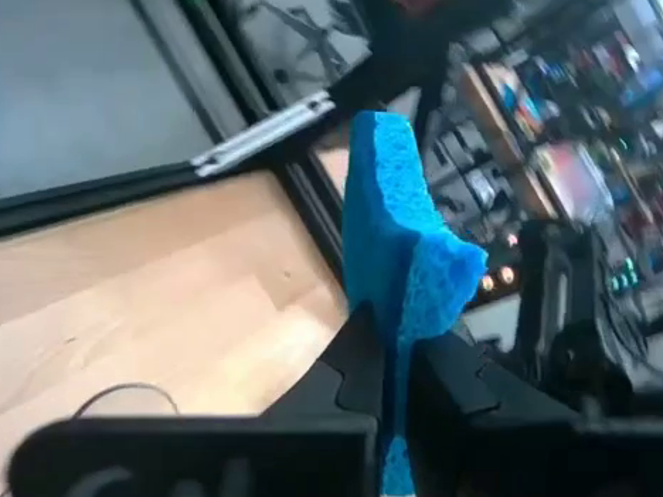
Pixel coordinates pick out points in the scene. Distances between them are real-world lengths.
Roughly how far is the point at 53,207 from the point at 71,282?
0.057 meters

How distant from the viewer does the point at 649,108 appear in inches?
115.51

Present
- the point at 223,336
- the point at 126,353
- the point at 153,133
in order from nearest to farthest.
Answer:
1. the point at 126,353
2. the point at 223,336
3. the point at 153,133

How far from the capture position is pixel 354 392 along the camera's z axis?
6.3 cm

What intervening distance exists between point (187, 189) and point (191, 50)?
0.604 feet

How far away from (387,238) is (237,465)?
0.192 ft

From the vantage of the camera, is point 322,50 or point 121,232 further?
point 322,50

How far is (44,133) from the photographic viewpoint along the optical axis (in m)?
1.145

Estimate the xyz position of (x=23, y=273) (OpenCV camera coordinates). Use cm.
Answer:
(-19.8, 1.6, 29.7)

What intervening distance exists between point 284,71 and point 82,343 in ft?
6.771

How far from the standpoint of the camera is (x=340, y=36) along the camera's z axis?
2.094 metres

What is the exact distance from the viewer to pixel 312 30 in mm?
2093

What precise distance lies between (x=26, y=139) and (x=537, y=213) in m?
1.513

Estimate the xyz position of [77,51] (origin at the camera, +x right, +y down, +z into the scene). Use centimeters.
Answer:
(-72.7, -56.4, 132.1)

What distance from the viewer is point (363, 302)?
0.326 feet

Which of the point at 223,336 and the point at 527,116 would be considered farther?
the point at 527,116

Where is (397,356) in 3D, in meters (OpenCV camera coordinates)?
(0.013, 0.021, 0.087)

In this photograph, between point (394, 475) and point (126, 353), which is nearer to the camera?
point (394, 475)

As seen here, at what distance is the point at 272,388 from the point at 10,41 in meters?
1.271

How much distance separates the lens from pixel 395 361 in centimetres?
8.3

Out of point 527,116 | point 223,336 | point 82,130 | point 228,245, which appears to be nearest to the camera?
point 223,336

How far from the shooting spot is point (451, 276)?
7.8 cm

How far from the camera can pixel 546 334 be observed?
0.467 m
